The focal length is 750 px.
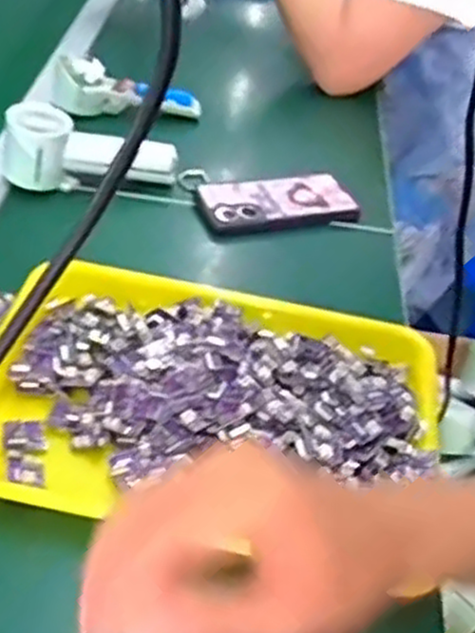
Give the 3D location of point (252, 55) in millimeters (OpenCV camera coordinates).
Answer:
(24, -520, 1579)

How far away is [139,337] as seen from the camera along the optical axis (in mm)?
577

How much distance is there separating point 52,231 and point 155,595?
56.3 cm

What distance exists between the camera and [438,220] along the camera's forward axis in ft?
3.647

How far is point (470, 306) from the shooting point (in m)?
1.327

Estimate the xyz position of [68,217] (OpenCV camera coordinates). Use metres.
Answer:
(-0.173, -0.101, 0.765)

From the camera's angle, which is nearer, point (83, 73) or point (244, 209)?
point (244, 209)

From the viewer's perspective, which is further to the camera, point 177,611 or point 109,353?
point 109,353

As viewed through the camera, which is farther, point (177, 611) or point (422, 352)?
point (422, 352)

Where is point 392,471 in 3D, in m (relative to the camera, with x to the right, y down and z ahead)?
(0.105, 0.107, 0.518)

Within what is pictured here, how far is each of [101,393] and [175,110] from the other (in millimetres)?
478

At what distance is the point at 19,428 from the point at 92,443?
0.176 ft

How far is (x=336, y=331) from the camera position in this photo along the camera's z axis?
24.58 inches

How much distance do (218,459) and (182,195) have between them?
1.796ft

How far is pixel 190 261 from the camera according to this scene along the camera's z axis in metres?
0.808

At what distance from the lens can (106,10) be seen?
3.512ft

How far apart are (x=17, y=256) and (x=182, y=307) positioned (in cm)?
23.9

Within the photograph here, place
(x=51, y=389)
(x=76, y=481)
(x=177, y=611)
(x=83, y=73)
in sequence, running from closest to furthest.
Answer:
1. (x=177, y=611)
2. (x=76, y=481)
3. (x=51, y=389)
4. (x=83, y=73)

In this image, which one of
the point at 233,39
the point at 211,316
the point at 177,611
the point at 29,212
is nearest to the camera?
the point at 177,611

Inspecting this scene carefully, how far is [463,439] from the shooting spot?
1000mm

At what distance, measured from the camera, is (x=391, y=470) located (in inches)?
20.49

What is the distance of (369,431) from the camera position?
0.533m

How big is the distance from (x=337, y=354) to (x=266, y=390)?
8.6 centimetres
